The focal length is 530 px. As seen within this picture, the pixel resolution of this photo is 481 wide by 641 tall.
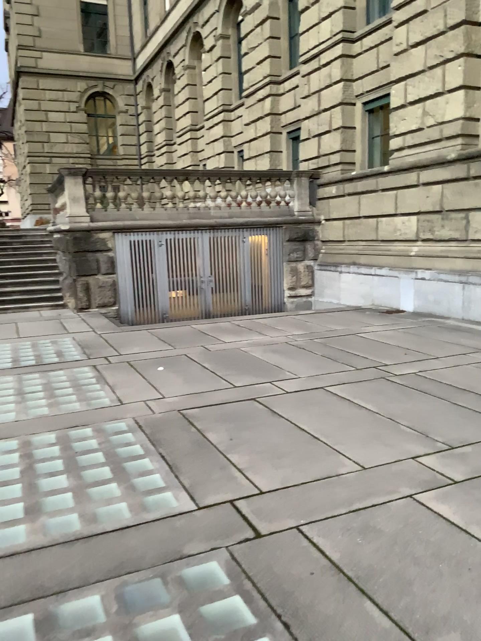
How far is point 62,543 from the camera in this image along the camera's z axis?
8.70 feet

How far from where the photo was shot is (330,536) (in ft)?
8.71

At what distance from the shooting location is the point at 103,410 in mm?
4609

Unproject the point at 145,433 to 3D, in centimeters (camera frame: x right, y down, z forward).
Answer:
(-72, 92, 409)

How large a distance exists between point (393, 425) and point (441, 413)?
1.66ft

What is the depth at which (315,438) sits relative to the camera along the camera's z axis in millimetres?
3922

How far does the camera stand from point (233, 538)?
105 inches

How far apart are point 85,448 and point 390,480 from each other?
2.11 m

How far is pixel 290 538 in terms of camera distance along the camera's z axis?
2.64 m

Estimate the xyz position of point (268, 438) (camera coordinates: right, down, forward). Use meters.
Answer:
(0.21, 0.93, 3.95)

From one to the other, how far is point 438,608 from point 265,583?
0.71 m

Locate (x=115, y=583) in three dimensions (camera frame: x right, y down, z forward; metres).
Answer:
(-0.55, 1.19, 2.34)

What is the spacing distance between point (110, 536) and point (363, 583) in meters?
1.27

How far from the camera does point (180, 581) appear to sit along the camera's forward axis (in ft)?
7.70

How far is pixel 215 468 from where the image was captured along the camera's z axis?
3.47 m

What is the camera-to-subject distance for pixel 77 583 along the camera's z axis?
2344 millimetres
